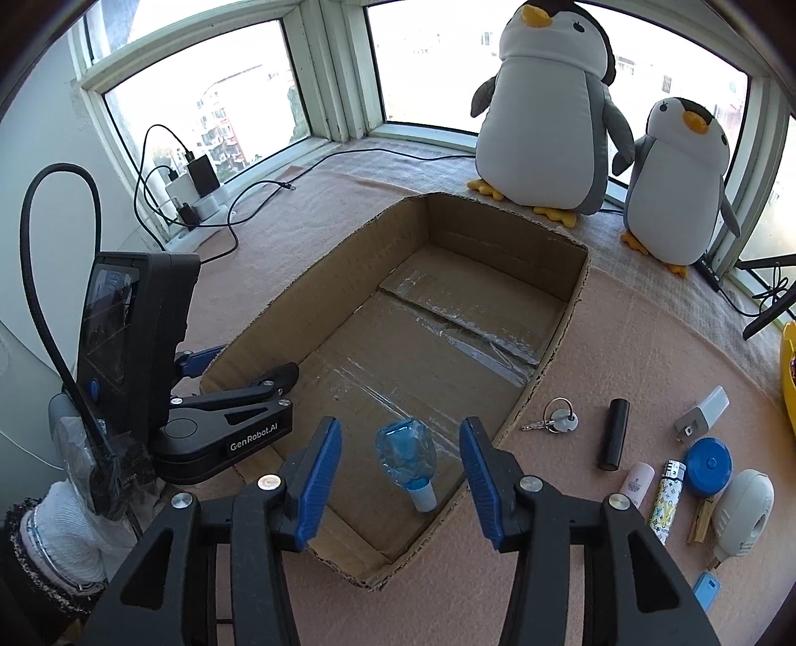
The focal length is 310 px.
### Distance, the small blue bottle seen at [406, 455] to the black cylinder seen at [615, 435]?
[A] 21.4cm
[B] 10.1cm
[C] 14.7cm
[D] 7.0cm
[C] 14.7cm

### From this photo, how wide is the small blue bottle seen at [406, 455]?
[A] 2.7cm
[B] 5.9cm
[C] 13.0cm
[A] 2.7cm

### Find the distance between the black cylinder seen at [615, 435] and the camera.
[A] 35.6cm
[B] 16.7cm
[B] 16.7cm

